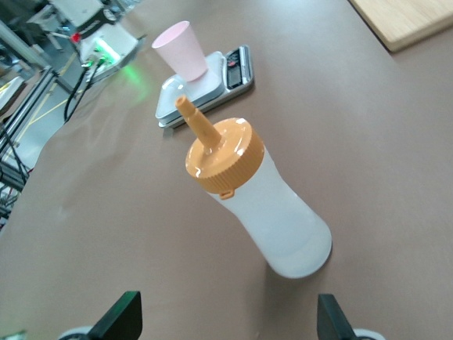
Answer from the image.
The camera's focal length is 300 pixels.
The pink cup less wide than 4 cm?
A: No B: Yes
A
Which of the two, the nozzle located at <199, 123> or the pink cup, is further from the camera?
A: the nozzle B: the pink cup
B
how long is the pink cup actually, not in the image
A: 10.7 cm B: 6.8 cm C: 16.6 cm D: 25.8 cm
A
